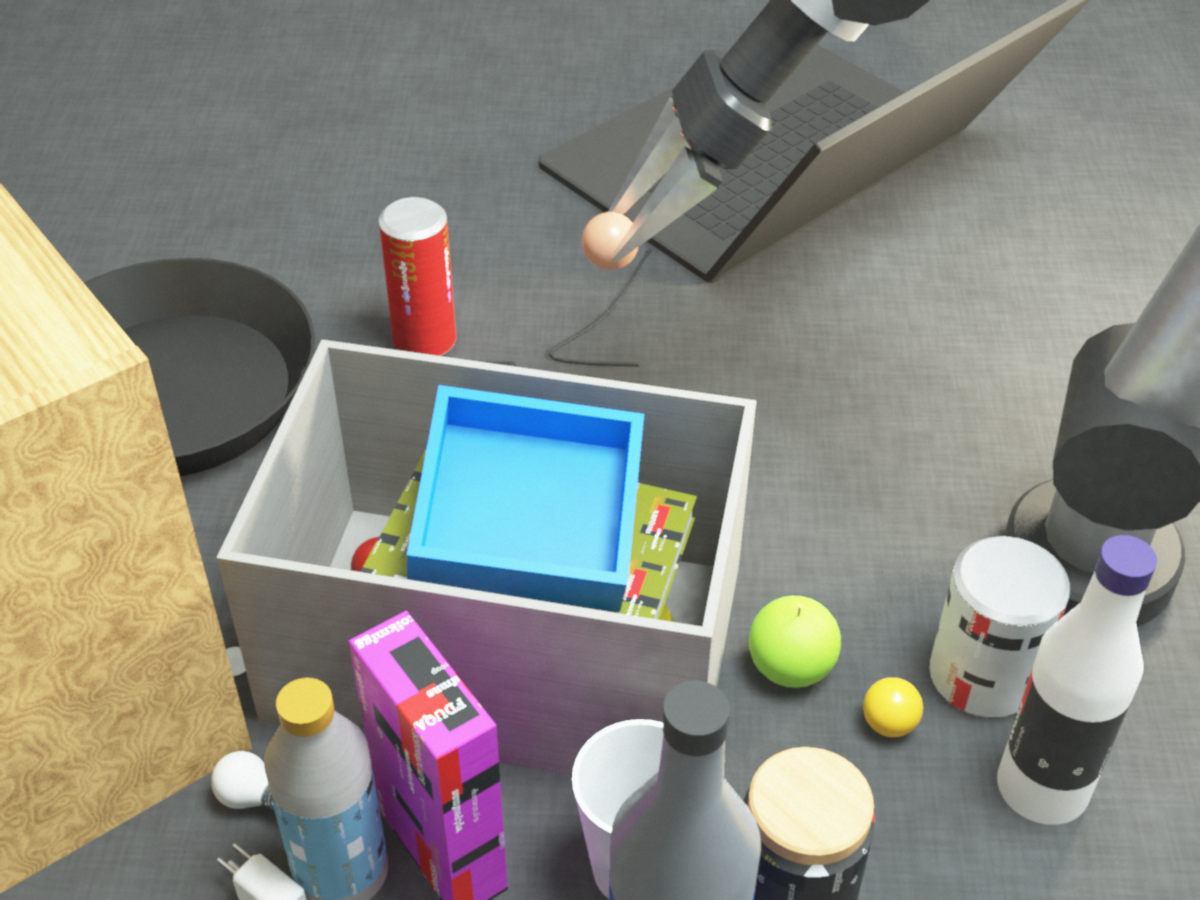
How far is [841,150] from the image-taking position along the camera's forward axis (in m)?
1.25

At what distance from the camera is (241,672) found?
1.10 m

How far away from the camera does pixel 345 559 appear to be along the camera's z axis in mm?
1170

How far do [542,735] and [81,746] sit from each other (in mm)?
282

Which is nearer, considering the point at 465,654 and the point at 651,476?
the point at 465,654

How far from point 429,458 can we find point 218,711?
21.2 cm

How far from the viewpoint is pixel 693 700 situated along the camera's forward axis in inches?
28.45

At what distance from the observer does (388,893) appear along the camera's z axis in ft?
3.23

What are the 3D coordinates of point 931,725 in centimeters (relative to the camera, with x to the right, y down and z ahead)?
(22.4, 18.7, 107.4)

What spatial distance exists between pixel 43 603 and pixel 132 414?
0.12 m

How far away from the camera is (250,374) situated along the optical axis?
1.31m

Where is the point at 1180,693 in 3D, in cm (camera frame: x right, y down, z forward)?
(40.0, 16.8, 109.4)

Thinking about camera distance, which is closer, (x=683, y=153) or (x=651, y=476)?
(x=683, y=153)

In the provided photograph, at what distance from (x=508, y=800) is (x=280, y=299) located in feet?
1.65

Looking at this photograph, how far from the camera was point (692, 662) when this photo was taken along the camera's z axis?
93.3 cm

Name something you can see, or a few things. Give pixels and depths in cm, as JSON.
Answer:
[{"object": "bulb", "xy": [241, 781], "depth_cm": 100.3}, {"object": "tray", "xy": [527, 499], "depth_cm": 102.5}]

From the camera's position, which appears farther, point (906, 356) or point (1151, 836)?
point (906, 356)

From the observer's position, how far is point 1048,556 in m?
1.03
